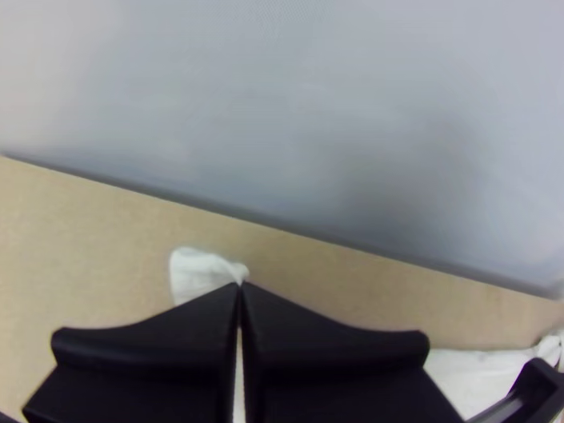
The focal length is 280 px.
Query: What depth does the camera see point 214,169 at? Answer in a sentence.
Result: Its depth is about 20.9 cm.
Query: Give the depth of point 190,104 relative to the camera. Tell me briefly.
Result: 16.1 cm.
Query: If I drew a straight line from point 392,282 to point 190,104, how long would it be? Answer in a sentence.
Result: I'd say 20.4 cm.
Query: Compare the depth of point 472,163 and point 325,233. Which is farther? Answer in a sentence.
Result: Point 325,233 lies farther out.
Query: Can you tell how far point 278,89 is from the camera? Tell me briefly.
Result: About 15.0 cm.
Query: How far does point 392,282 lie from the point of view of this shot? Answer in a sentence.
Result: Point 392,282 sits about 21.2 cm away.
